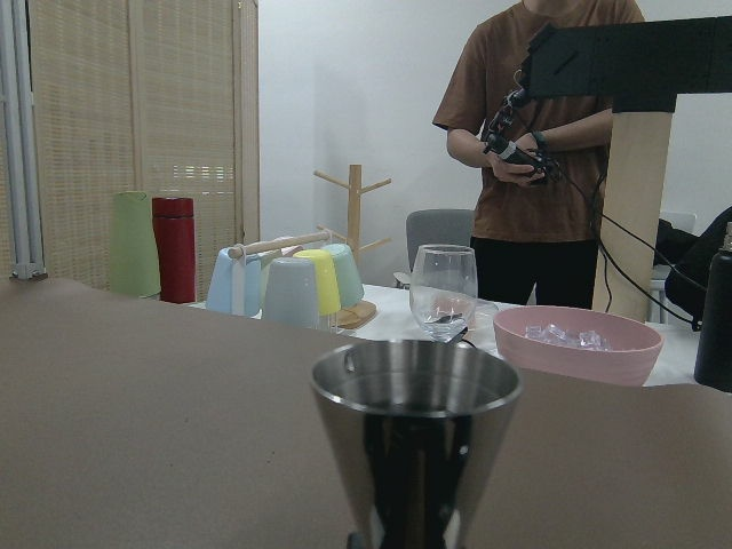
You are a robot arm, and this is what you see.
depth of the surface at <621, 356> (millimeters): 565
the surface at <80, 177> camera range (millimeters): 1366
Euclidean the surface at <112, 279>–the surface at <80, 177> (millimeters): 750
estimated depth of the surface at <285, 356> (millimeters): 496
